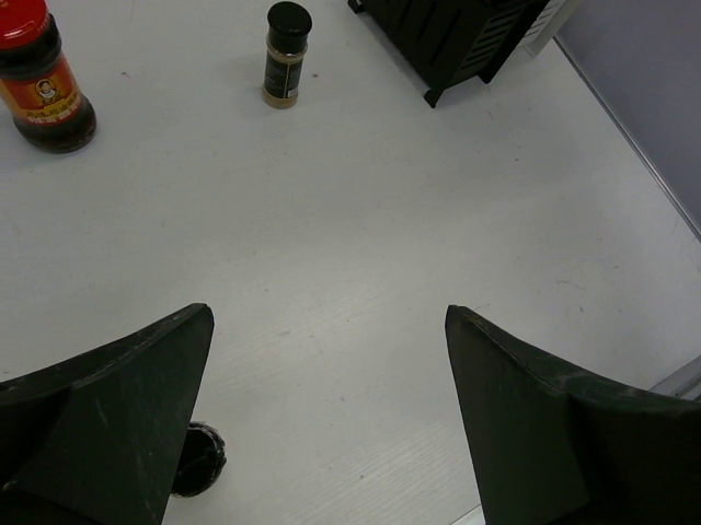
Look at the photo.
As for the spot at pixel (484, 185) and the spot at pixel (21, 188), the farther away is the spot at pixel (484, 185).
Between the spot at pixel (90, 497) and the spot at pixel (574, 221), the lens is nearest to the spot at pixel (90, 497).
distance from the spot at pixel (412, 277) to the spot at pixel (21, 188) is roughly 37.6 cm
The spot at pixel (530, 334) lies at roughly 44.9 cm from the camera.
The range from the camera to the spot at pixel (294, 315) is 40.0 cm.
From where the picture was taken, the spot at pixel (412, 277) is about 44.1 cm away.
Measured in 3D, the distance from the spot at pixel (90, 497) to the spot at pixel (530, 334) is 44.3 cm.
